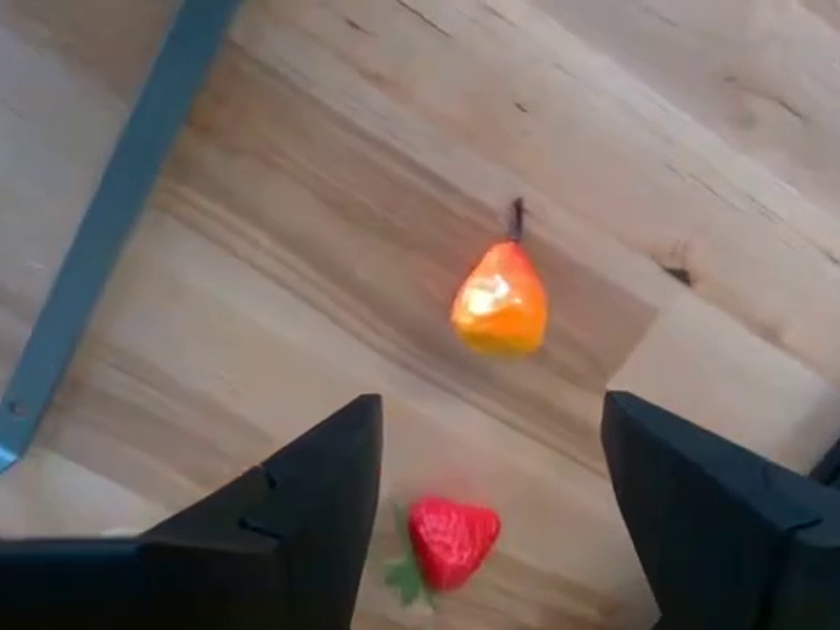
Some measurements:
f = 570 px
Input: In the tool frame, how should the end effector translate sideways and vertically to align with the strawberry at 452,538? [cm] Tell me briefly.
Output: Move the gripper 1.0 centimetres left and 8.9 centimetres down.
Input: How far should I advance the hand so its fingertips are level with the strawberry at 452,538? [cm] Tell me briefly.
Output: Close to 6.5 centimetres.
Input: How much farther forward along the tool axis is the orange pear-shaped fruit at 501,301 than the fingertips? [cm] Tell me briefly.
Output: About 7.0 centimetres along the axis.
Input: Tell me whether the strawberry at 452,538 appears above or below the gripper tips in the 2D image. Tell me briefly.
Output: In the 2D image, the strawberry at 452,538 is below the gripper tips.
